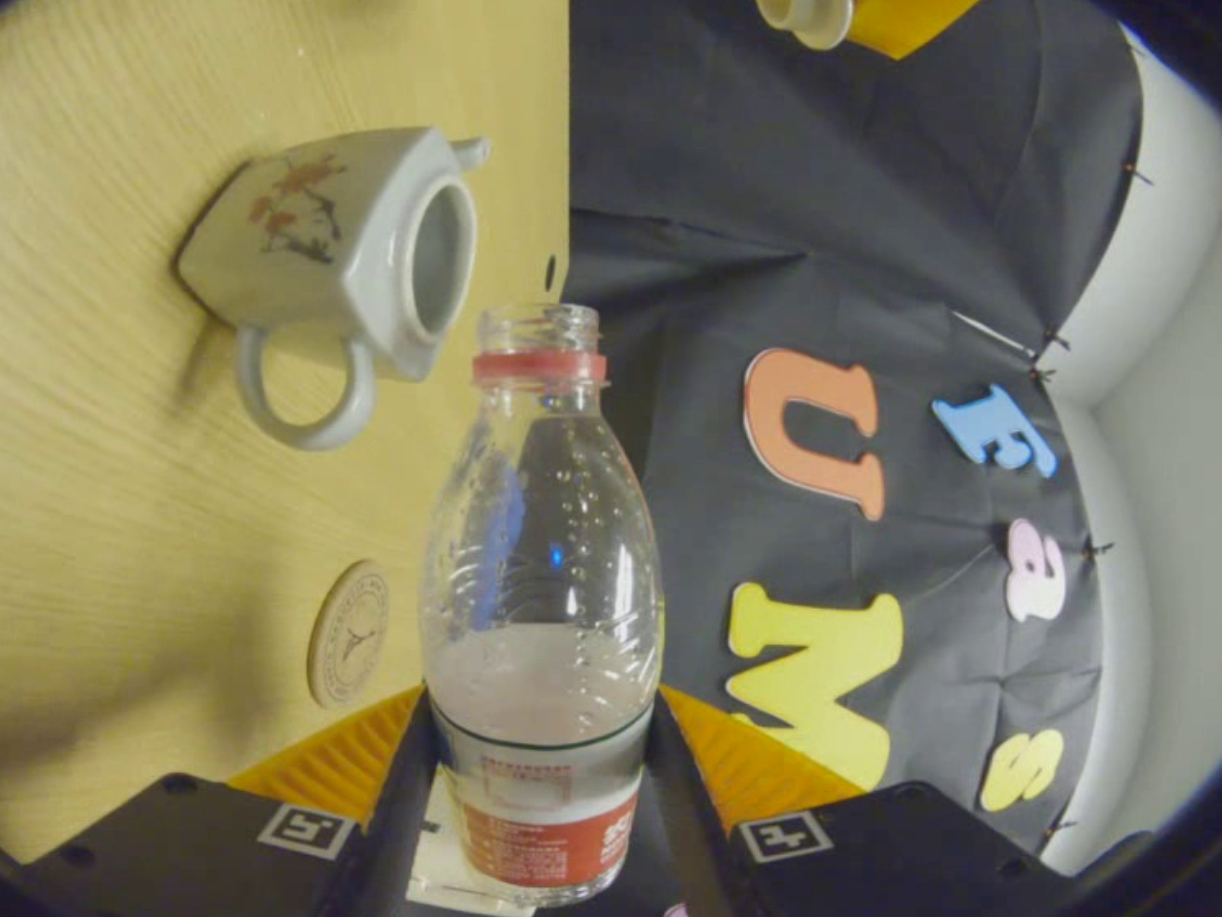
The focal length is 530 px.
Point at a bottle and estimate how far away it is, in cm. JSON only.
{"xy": [537, 602], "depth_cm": 10.0}
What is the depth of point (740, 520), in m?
0.756
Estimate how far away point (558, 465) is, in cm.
10.6
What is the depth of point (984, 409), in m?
0.992
